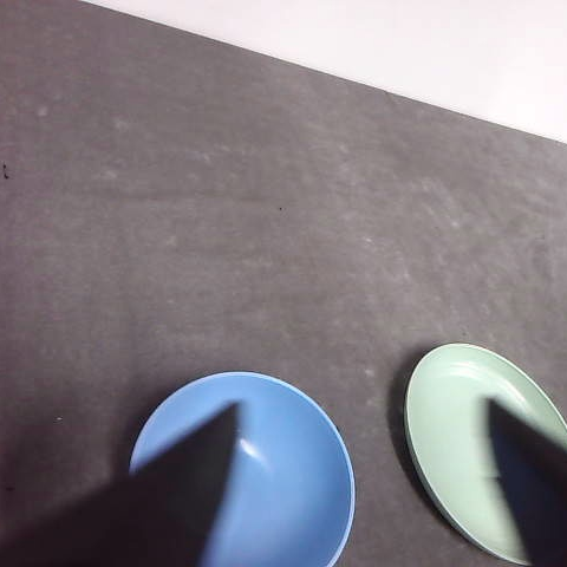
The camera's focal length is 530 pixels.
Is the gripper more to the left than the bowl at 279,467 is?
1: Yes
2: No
2: No
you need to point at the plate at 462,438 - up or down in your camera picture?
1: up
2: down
2: down
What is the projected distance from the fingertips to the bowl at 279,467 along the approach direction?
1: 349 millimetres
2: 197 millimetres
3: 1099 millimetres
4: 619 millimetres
2: 197 millimetres
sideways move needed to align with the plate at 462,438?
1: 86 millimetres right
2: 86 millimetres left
1: 86 millimetres right
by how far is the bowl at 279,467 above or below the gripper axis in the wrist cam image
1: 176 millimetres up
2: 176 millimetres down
2: 176 millimetres down
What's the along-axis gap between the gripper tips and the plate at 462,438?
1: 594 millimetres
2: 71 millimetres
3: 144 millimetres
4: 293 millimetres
4: 293 millimetres
